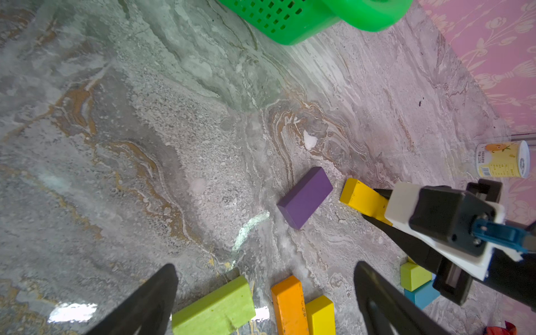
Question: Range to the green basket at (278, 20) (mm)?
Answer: Looks like 154 mm.

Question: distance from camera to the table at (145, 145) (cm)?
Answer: Close to 13.9 cm.

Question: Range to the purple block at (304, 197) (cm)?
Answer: Its depth is about 18.7 cm.

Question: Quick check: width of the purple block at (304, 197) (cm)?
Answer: The purple block at (304, 197): about 3.2 cm.

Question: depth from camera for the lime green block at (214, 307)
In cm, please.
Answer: The lime green block at (214, 307) sits about 14.4 cm away.

